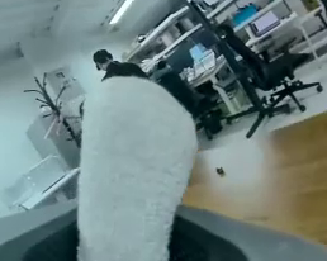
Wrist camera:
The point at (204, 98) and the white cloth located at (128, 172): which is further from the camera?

the point at (204, 98)

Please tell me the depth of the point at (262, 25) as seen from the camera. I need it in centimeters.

237.8 cm

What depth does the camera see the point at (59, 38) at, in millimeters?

2909 mm

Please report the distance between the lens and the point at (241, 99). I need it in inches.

111.9 in

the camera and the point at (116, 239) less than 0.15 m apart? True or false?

true

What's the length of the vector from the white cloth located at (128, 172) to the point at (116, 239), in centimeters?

3.2 cm

